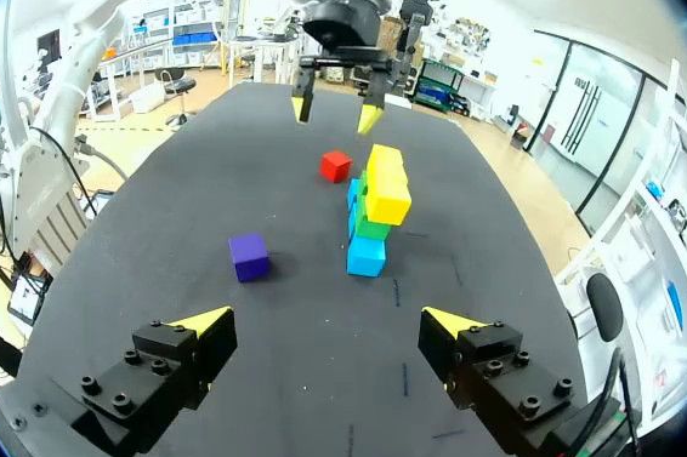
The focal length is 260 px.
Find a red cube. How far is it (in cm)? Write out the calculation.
Location: (335, 164)
Opposite edges: (321, 162), (349, 170)
Span in pixels = √((349 − 321)² + (170 − 162)²) = 29 px
Actual span ≈ 4.1 cm
Distance = focal length × actual span ÷ span in pixels = 260 × 4.1 ÷ 29 = 36.8 cm
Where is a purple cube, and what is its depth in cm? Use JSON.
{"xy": [249, 251], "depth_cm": 21.1}
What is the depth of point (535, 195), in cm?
226.7
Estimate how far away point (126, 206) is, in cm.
25.0
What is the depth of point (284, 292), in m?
0.223
